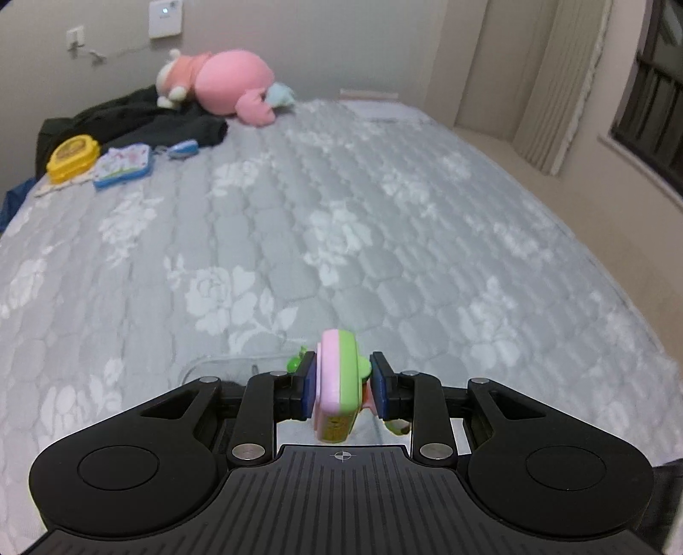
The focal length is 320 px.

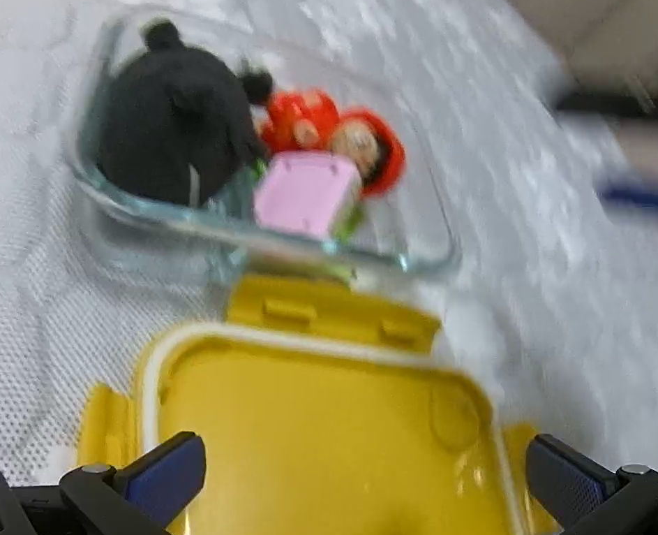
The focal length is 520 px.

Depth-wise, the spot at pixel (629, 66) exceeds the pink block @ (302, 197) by 125.6cm.
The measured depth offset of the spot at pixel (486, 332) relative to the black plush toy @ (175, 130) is 12.1cm.
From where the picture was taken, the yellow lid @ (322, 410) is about 21.5cm away.
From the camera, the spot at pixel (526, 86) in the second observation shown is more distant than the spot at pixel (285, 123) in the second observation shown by 41.9cm.
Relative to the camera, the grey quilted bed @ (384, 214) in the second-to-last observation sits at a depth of 59.7cm.
